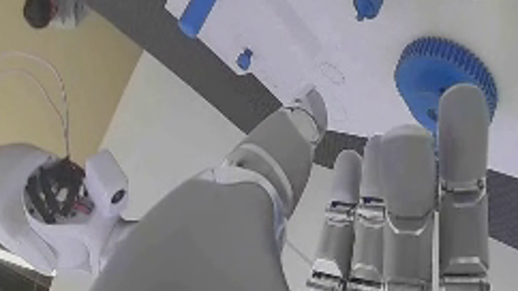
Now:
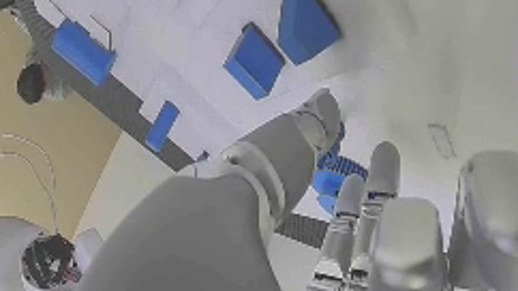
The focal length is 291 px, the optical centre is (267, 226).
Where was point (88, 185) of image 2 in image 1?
[106, 109]
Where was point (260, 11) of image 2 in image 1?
out of view
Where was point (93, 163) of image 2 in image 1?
[111, 87]
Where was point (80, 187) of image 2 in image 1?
[98, 112]
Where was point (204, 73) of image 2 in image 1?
out of view
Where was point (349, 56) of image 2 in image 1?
out of view
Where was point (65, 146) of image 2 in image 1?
[81, 71]
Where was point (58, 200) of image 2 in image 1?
[76, 126]
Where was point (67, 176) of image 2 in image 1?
[84, 102]
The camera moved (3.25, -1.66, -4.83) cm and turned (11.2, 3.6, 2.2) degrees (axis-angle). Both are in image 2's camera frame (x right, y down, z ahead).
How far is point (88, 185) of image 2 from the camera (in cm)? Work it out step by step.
In image 1: (106, 109)
Lens distortion: too large to triangulate
Depth by eye ≈ 211.6 cm
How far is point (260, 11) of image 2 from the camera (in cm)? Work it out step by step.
In image 1: out of view, so can't triangulate
Depth by eye ≈ 10.7 cm
